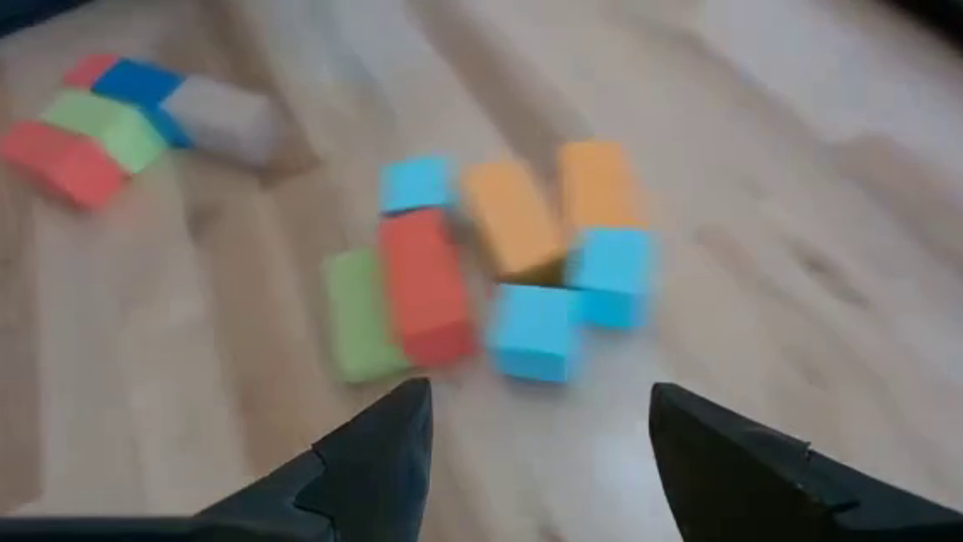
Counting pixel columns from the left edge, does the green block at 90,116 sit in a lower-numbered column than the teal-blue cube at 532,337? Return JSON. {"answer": "yes"}
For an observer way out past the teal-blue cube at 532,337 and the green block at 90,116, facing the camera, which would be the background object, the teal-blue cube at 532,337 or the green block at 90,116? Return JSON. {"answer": "the teal-blue cube"}
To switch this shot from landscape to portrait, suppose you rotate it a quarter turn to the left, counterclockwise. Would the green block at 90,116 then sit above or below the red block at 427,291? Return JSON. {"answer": "below"}
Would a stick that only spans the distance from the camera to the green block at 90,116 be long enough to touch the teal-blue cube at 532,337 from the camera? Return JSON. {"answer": "yes"}
